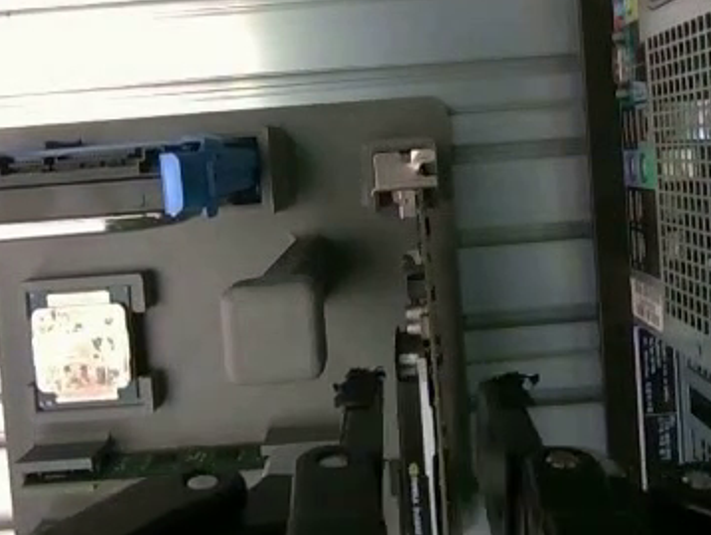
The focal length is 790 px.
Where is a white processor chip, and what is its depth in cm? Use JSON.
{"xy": [80, 339], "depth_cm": 34.8}
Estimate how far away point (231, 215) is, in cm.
36.4
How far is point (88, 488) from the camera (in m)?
0.337
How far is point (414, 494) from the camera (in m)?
0.294
